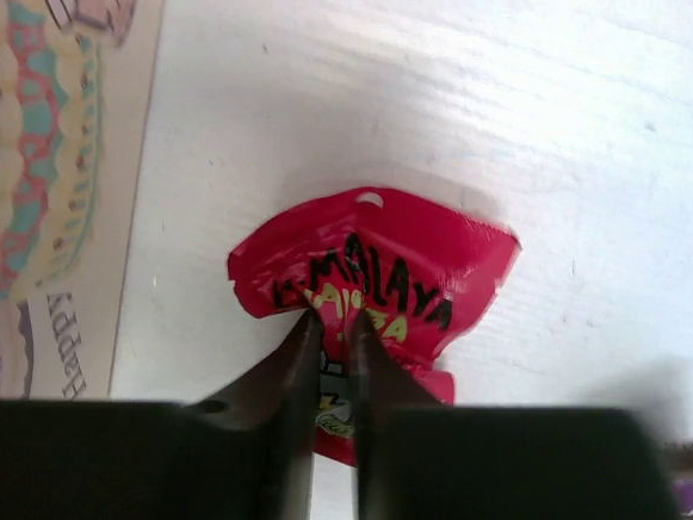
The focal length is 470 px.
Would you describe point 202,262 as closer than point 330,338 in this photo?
No

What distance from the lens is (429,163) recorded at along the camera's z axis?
14.0cm

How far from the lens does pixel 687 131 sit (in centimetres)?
13.4

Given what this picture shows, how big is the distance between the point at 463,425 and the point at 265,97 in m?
0.124

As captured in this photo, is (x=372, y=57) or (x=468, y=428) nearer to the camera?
(x=468, y=428)

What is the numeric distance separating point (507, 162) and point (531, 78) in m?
0.024

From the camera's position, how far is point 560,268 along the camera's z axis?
0.148m

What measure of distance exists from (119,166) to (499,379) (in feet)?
0.456

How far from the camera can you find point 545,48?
0.130 metres

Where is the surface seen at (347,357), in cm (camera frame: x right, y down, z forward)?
(0.0, 2.7, 13.1)

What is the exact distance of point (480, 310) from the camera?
13.7 cm

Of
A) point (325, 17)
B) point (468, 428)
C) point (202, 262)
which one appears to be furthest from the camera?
point (202, 262)

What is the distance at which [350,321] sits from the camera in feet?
0.437

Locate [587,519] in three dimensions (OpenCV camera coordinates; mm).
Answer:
(15, 16, 28)

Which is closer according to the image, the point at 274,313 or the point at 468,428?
the point at 468,428

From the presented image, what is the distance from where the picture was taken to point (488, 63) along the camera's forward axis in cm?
13.2

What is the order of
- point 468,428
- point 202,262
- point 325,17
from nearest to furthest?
point 468,428, point 325,17, point 202,262

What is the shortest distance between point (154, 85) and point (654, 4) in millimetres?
141

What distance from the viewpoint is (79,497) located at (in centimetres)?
3.0

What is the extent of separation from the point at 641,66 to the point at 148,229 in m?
0.153

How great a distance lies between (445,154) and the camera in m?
0.139

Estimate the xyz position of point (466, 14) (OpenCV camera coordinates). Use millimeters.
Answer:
(33, -67, 129)

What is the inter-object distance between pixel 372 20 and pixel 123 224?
9.6 centimetres
